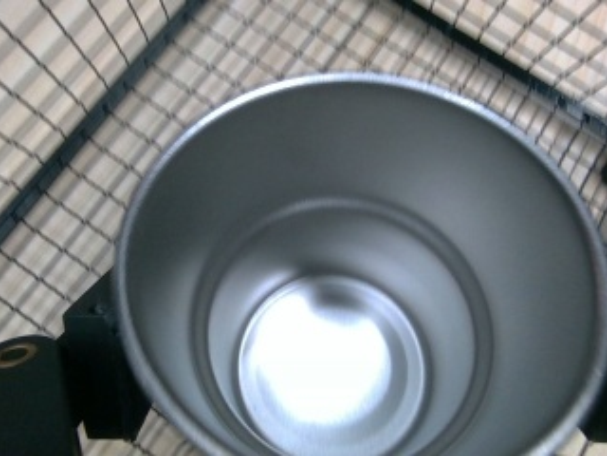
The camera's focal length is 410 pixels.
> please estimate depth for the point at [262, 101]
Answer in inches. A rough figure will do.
3 in
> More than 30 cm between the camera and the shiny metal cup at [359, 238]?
No
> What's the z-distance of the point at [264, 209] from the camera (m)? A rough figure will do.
0.09 m
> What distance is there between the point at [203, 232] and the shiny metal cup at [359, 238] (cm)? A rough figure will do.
4 cm
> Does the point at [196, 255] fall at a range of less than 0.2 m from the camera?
Yes
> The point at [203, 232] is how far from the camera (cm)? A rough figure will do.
8 cm
